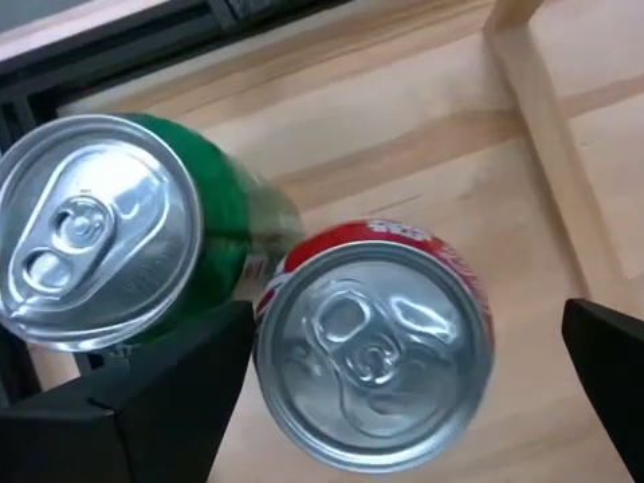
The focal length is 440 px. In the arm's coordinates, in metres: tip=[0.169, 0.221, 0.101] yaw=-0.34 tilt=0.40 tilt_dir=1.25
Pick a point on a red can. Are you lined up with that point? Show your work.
Red can: pixel (373, 352)
Spot straight below the gripper: (413, 320)
Gap right in the image ≈ -0.010 m
Gap up in the image ≈ -0.006 m
Image right, in the arm's axes = (cos(yaw), sin(yaw)) = (cos(-0.34), sin(-0.34)) = (0.943, -0.333)
Image up, in the arm's axes = (-sin(yaw), cos(yaw)) = (0.333, 0.943)
Move = gap right · image right + gap up · image up = -0.010 · (0.943, -0.333) + (-0.006) · (0.333, 0.943) = (-0.011, -0.002) m
Goal = tip + move = (0.169, 0.221) + (-0.011, -0.002) = (0.158, 0.219) m
Distance to move = √((-0.011)² + (-0.002)²) = 0.011 m
Lined up (within 0.02 m)? 0.011 < 0.02, so yes
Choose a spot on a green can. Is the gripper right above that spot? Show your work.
Green can: pixel (86, 231)
Spot straight below the gripper: (413, 320)
Gap right in the image ≈ -0.076 m
Gap up in the image ≈ 0.022 m
Image right, in the arm's axes = (cos(yaw), sin(yaw)) = (cos(-0.34), sin(-0.34)) = (0.943, -0.333)
Image up, in the arm's axes = (-sin(yaw), cos(yaw)) = (0.333, 0.943)
Move = gap right · image right + gap up · image up = -0.076 · (0.943, -0.333) + 0.022 · (0.333, 0.943) = (-0.064, 0.046) m
Goal = tip + move = (0.169, 0.221) + (-0.064, 0.046) = (0.105, 0.267) m
Distance to move = √((-0.064)² + 0.046²) = 0.079 m
Lined up (within 0.02 m)? 0.079 ≥ 0.02, so no
